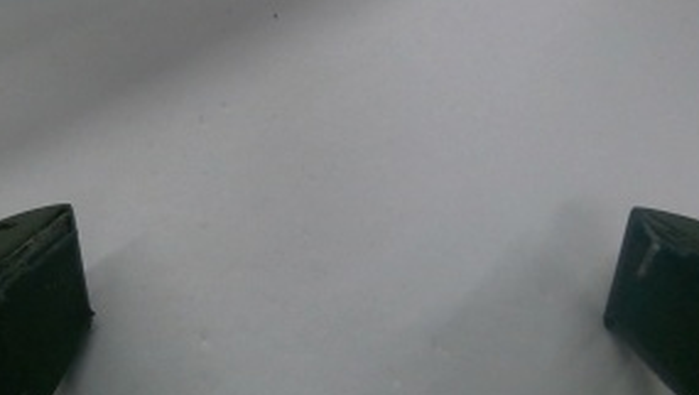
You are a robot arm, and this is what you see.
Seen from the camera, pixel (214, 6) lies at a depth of 0.13 m.
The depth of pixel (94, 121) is 0.11 m.
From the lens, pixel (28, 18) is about 0.12 m away.
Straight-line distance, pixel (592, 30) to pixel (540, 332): 0.08 m.
